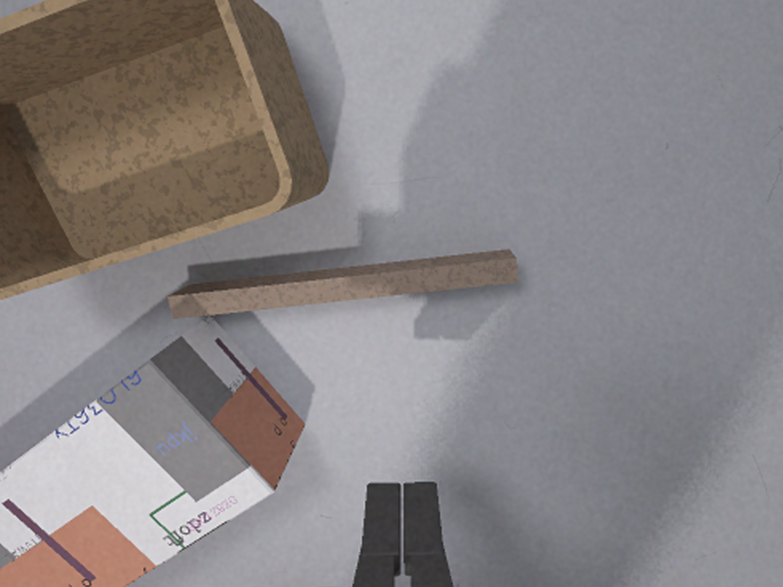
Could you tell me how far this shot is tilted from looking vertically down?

16 degrees.

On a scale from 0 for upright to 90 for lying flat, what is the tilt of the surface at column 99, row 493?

90 degrees.

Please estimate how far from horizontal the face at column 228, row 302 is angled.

0 degrees.

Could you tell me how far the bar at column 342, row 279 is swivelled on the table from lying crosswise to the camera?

8 degrees.

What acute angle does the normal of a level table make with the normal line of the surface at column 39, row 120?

0 degrees.

